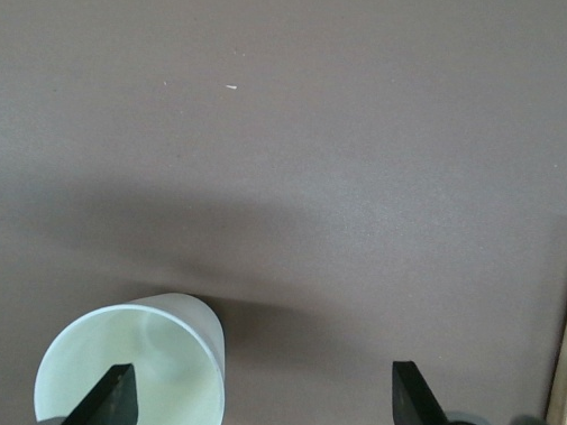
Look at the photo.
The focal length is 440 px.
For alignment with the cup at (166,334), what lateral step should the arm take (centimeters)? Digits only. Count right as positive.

-6.2

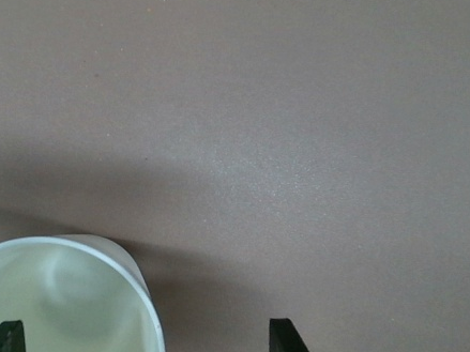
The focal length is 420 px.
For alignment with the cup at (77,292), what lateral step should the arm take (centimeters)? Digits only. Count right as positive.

-3.7

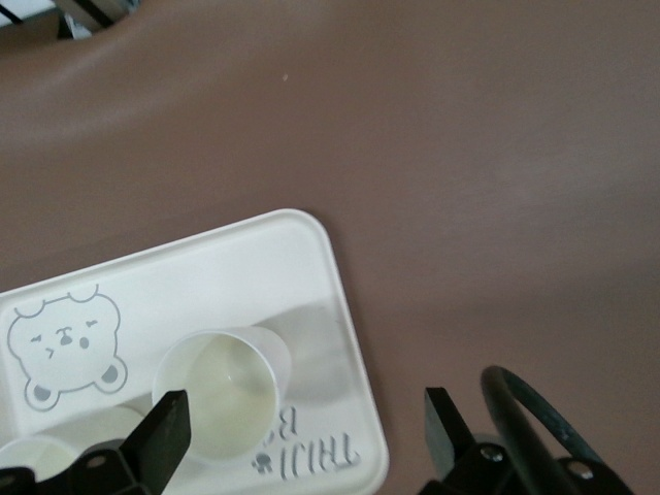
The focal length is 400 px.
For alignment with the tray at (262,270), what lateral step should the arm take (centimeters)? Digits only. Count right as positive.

-4.3

